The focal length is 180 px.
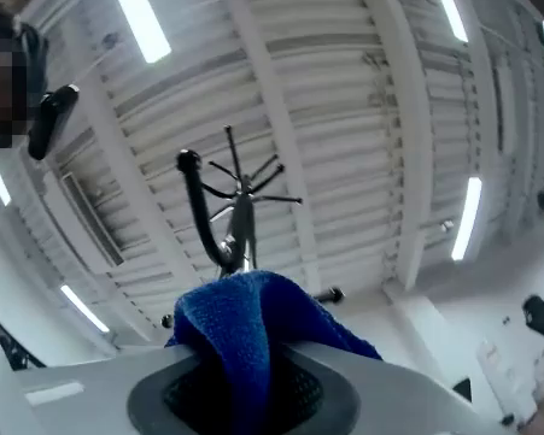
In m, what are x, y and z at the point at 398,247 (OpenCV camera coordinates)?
(2.088, 0.432, 2.714)

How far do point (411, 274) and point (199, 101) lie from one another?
3732 mm

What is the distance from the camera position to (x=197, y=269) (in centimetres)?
250.2

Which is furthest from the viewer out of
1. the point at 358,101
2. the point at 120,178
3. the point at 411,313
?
the point at 411,313

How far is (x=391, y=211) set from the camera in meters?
2.475

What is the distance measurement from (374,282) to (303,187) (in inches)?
90.88

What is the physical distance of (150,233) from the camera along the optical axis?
6.142ft

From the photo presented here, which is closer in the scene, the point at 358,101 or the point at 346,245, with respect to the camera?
the point at 358,101

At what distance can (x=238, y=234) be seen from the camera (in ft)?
0.881

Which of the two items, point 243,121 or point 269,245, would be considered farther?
point 269,245

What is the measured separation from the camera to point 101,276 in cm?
222.9

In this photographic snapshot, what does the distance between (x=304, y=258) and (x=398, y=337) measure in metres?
1.984

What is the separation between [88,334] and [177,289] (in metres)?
2.580

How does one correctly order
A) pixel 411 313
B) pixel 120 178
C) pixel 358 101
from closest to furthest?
1. pixel 120 178
2. pixel 358 101
3. pixel 411 313

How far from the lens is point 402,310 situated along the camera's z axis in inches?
93.82

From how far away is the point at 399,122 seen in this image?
2026 mm

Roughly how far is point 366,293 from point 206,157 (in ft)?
10.985

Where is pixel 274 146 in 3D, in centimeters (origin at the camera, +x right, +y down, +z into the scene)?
(3.6, -79.5, 201.7)

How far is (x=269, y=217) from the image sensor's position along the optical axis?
231.6cm

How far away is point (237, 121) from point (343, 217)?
176.2cm

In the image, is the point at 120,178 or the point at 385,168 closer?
the point at 120,178

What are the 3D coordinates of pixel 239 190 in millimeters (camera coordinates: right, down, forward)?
(-86, -72, 485)

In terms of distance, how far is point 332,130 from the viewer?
201.4 centimetres
